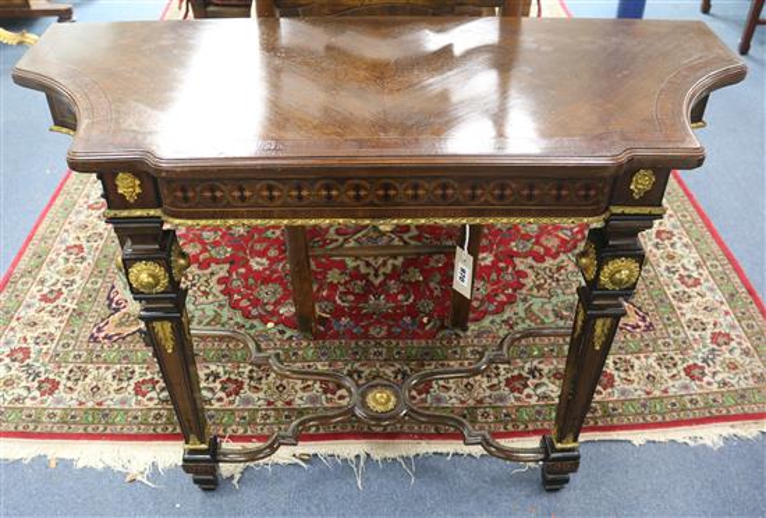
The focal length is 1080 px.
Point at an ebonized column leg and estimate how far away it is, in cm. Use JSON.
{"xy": [592, 333], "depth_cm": 187.1}
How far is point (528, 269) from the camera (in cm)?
265.7
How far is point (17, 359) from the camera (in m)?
2.40
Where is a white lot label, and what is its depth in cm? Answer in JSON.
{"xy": [463, 273], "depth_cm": 203.9}
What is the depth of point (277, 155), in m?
1.62
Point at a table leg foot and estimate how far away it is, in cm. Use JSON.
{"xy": [557, 464], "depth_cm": 208.9}
